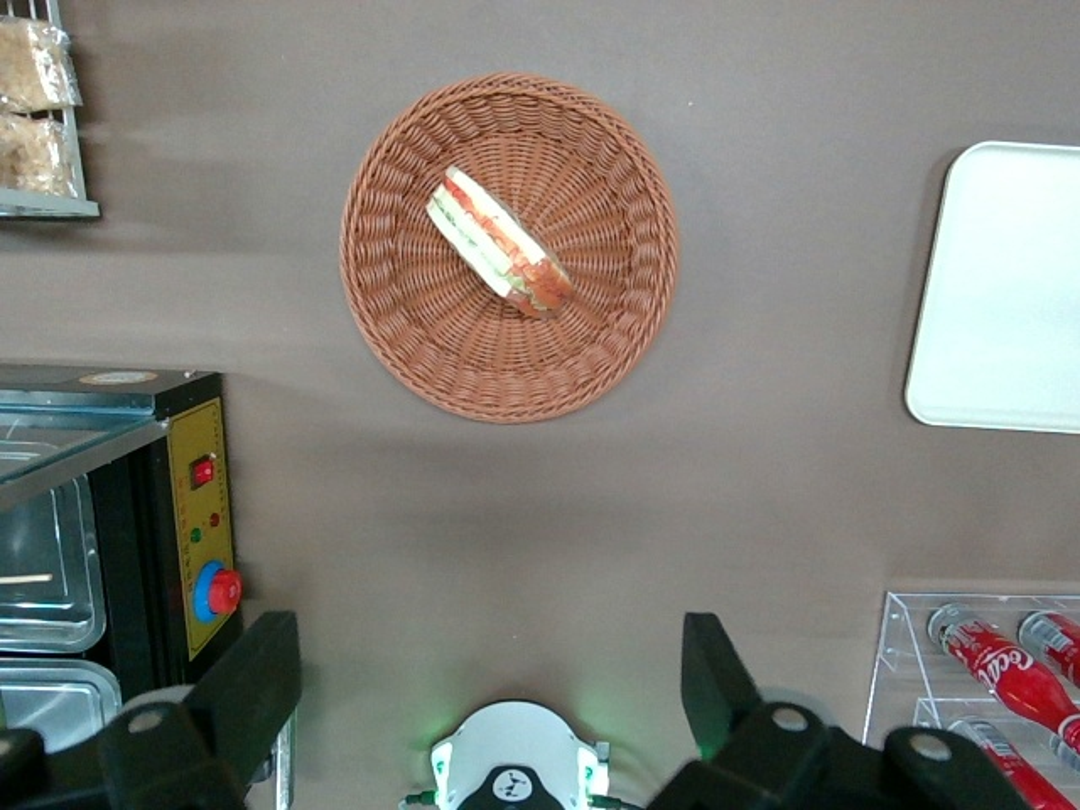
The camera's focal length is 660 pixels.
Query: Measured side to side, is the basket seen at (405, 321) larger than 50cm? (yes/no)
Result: no
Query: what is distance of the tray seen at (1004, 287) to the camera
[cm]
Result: That's 62.1cm.
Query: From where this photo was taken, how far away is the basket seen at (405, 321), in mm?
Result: The camera is 615mm from the basket seen at (405, 321).
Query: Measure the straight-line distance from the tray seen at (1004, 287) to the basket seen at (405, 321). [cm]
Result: Straight line: 57.1cm.
